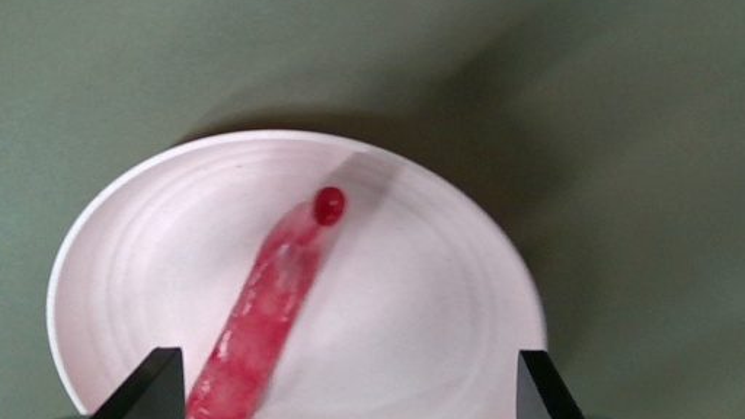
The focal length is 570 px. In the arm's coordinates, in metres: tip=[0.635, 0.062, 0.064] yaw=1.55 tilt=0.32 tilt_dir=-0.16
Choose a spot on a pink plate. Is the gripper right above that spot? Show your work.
Pink plate: pixel (428, 274)
Going straight down, the gripper lands at: (369, 244)
Offset right in the picture ≈ 0.023 m
Offset up in the picture ≈ -0.014 m
Picture right, in the arm's axes = (cos(yaw), sin(yaw)) = (cos(1.55), sin(1.55)) = (0.021, 1.000)
Picture up, in the arm's axes = (-sin(yaw), cos(yaw)) = (-1.000, 0.021)
Move = offset right * picture right + offset up * picture up = 0.023 * (0.021, 1.000) + (-0.014) * (-1.000, 0.021) = (0.014, 0.023) m
New position = tip + move = (0.635, 0.062) + (0.014, 0.023) = (0.649, 0.085) m
Length of the move = sqrt(0.014^2 + 0.023^2) = 0.027 m
Lined up (within 0.02 m)? 0.027 >= 0.02, so no
